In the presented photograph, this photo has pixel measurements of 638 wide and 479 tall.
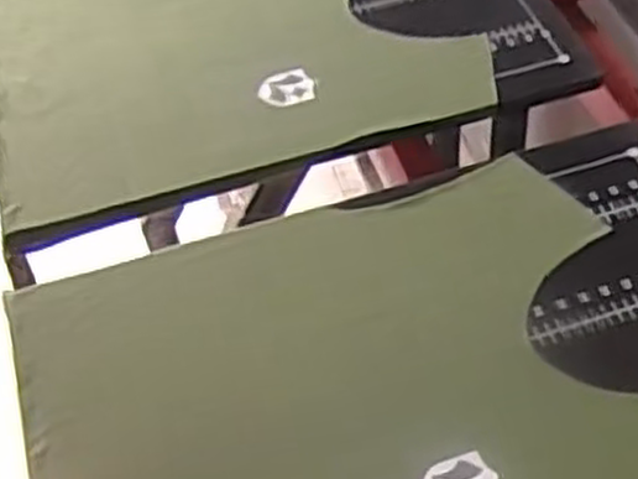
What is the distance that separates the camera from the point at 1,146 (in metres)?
0.92

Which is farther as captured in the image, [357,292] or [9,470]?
[9,470]

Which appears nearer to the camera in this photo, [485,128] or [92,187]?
[92,187]

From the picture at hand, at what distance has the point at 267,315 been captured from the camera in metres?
0.78

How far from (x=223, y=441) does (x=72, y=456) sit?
111 millimetres

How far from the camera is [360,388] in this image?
73.5 centimetres

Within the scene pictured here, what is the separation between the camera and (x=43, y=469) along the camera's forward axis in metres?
0.71

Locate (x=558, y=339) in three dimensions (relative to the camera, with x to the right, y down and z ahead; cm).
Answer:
(19.2, 8.0, 73.9)

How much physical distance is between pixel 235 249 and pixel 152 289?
3.08 inches

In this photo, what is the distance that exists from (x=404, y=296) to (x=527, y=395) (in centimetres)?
13.3

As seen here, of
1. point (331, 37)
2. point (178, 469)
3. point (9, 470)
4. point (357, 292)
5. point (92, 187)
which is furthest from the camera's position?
point (9, 470)

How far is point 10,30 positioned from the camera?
105.5 centimetres

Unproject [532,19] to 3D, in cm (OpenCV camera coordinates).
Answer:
(22.6, -23.1, 99.0)

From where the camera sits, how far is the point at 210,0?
1065 millimetres

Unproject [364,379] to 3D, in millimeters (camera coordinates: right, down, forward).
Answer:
(36, 111, 740)

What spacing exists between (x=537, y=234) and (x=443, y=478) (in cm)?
23.9

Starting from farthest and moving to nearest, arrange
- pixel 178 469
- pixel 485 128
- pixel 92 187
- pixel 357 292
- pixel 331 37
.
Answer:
pixel 485 128 → pixel 331 37 → pixel 92 187 → pixel 357 292 → pixel 178 469

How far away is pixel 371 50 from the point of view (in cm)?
97.4

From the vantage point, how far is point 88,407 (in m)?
0.74

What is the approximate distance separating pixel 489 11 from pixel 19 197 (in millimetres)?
508

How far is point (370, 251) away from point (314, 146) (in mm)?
138

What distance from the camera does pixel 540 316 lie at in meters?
0.75

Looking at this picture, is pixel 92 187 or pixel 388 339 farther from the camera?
pixel 92 187
